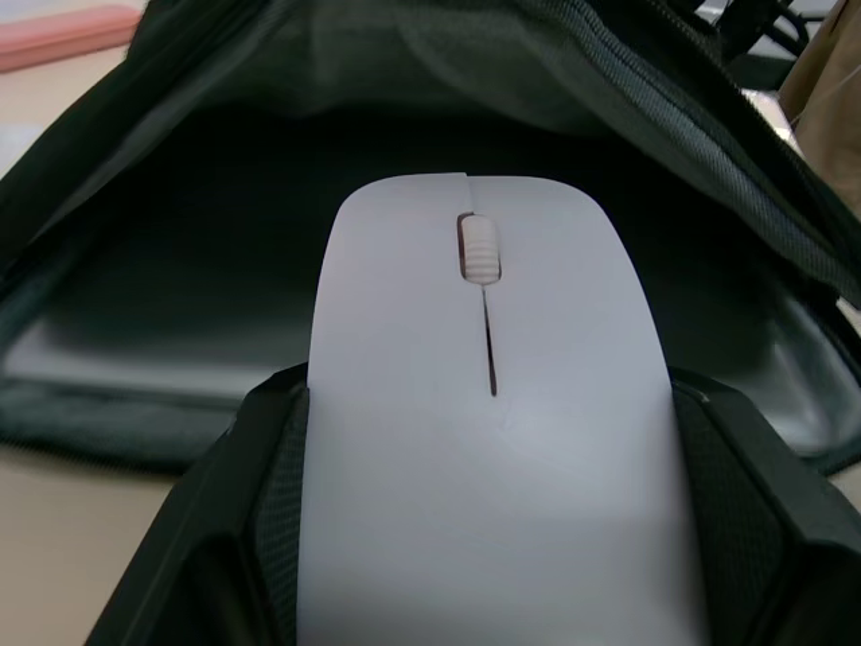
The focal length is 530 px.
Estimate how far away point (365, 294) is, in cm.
9.0
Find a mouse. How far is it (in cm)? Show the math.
Location: (494, 490)
Endpoints: (310, 409), (671, 409)
Span in pixels = 671 − 310 = 361 px
True span ≈ 5.4 cm
Distance from the camera = focal length × true span ÷ span in pixels = 530 × 5.4 ÷ 361 = 7.9 cm
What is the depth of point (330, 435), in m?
0.076
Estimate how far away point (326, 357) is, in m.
0.083
